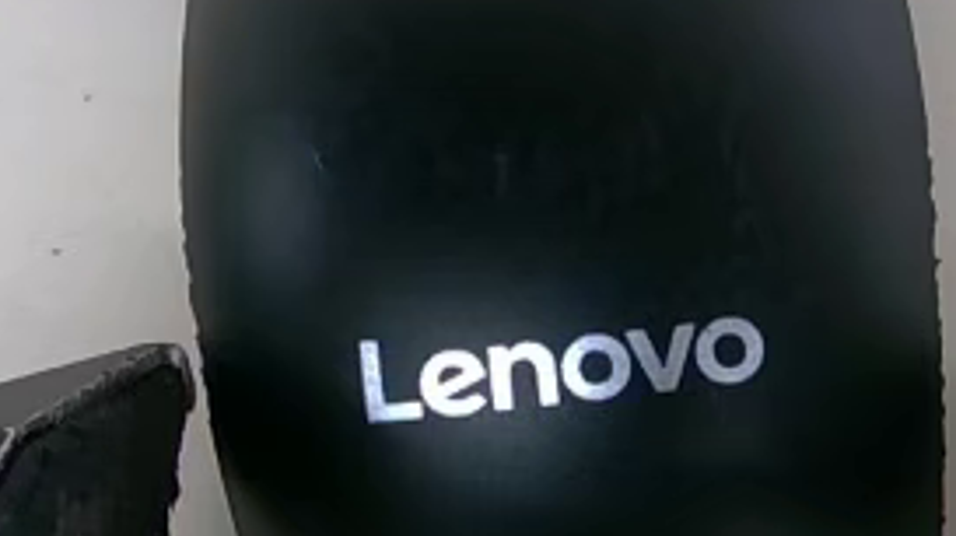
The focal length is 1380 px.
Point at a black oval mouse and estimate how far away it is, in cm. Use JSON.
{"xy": [555, 180], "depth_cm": 9.0}
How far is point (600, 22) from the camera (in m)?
0.094
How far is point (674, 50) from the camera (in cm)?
9.3
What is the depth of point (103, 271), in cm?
11.6
